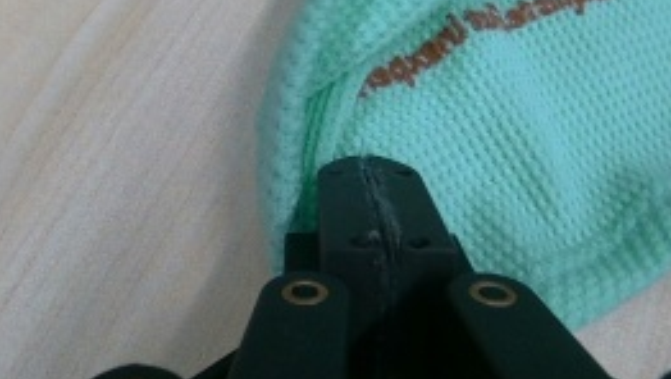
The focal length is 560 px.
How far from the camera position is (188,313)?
0.11 m

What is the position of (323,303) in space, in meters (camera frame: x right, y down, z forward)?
(-0.002, 0.014, 0.070)

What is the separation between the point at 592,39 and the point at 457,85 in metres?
0.03

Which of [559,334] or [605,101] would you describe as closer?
[559,334]

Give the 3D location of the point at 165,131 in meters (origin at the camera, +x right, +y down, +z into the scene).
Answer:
(-0.036, -0.012, 0.117)

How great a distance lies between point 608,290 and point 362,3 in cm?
7.5

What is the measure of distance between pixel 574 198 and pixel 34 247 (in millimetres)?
104

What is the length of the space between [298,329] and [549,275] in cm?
5.2

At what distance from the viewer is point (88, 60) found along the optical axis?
0.391 ft

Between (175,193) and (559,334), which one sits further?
(175,193)

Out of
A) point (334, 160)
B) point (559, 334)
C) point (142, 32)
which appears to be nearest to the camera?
point (559, 334)

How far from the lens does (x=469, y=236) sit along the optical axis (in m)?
0.10

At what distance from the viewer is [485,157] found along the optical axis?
102mm

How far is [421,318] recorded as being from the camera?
79 millimetres

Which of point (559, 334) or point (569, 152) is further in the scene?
point (569, 152)

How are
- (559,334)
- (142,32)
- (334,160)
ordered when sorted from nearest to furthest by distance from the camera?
(559,334) → (334,160) → (142,32)

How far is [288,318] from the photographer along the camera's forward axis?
67mm

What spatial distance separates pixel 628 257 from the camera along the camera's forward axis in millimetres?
119

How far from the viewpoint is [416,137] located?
10.2 centimetres

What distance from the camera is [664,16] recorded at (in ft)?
0.44

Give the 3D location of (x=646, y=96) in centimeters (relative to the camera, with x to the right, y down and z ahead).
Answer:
(6.6, -2.0, 11.9)

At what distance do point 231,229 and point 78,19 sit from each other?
0.06 m

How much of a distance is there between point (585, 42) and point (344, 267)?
0.246 feet
